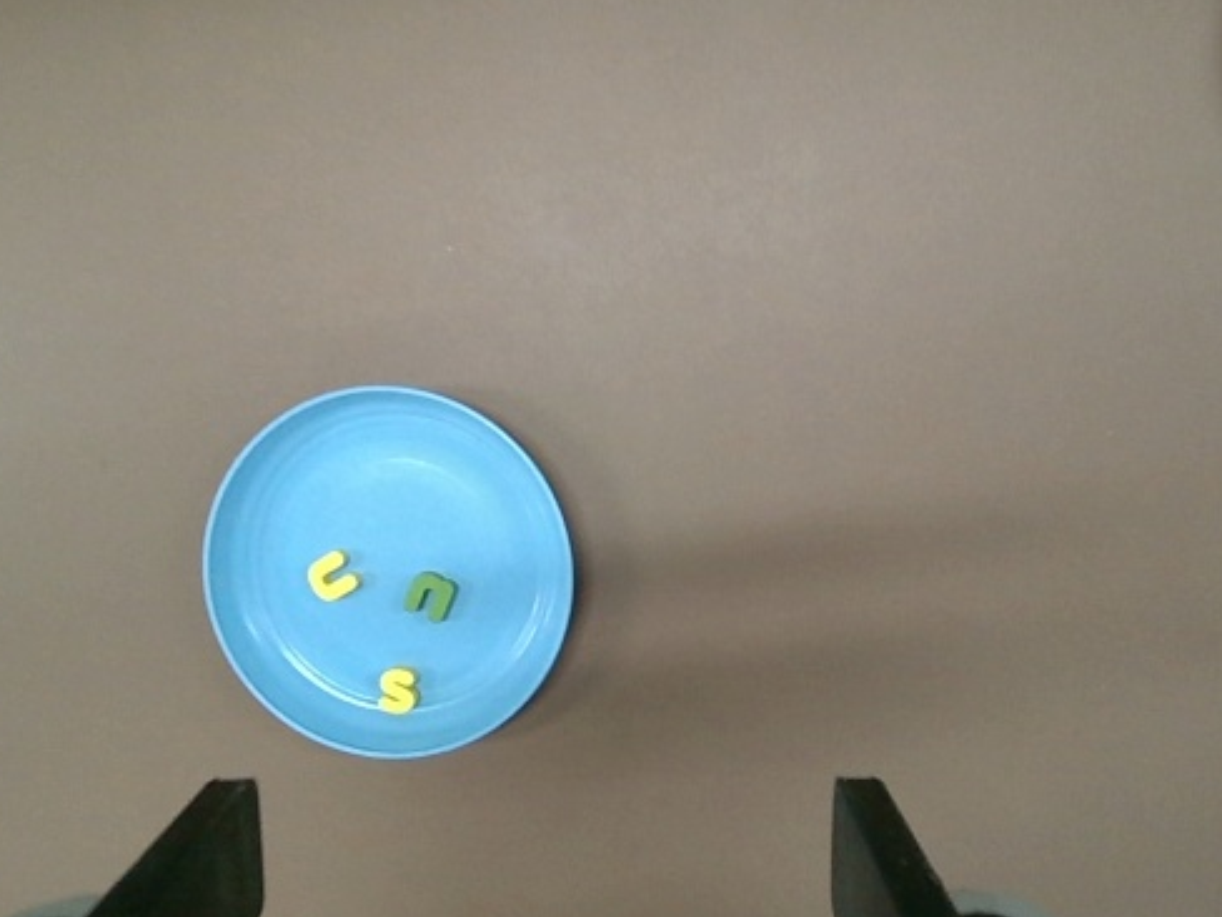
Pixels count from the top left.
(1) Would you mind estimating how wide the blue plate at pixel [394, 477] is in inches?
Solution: 7.8 inches
